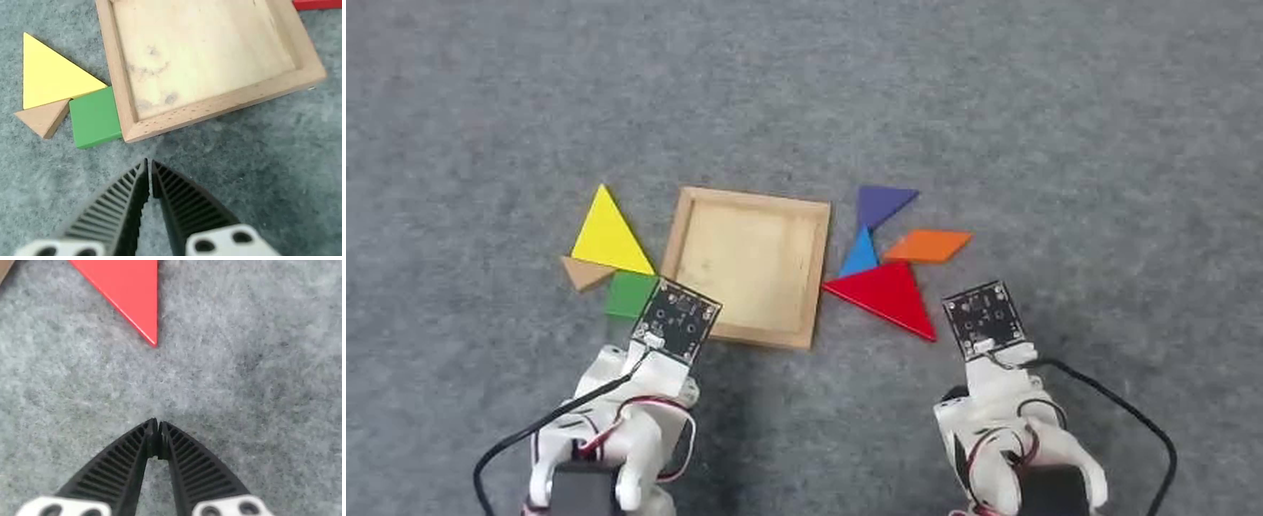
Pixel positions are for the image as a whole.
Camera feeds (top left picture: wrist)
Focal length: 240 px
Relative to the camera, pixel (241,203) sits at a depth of 13.0 centimeters.
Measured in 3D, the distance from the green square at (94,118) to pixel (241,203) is 10.4 centimeters.
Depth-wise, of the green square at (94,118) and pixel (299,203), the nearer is pixel (299,203).
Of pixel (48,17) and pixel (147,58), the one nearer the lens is pixel (147,58).
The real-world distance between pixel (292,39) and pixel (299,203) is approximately 8.8 centimeters.
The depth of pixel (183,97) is 14.8 centimeters.
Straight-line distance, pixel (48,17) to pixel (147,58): 11.0 centimeters.
